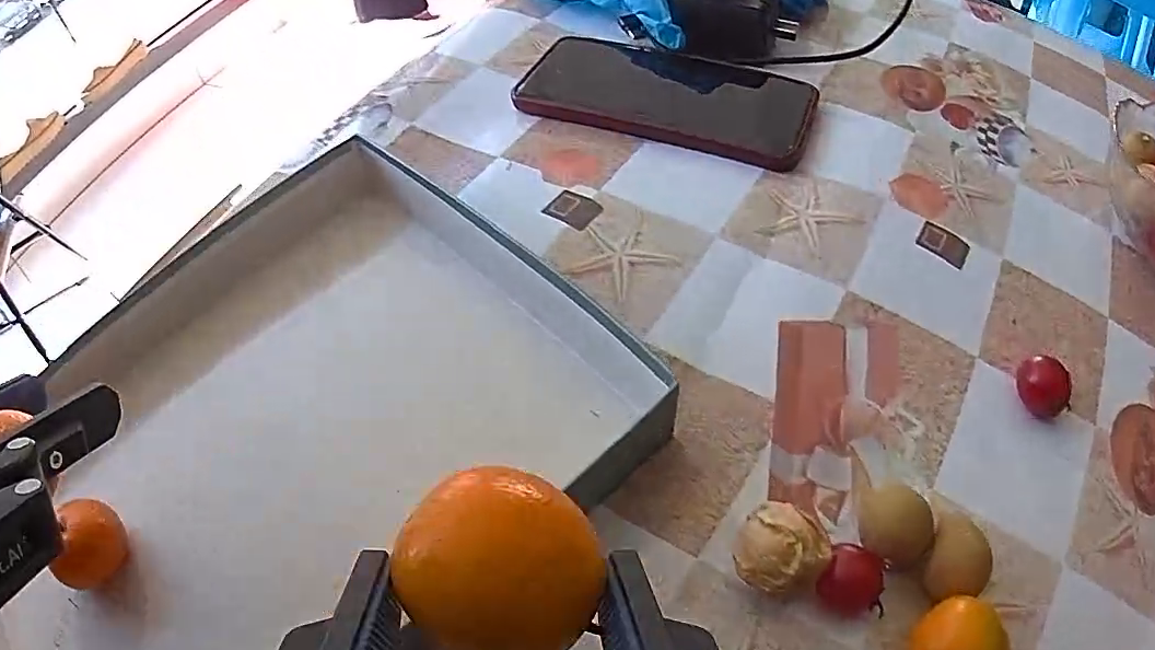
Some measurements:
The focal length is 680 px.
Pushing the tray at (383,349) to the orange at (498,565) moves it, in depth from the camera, closer
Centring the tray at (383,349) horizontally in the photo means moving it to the right.
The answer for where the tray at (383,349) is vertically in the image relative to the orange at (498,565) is up.
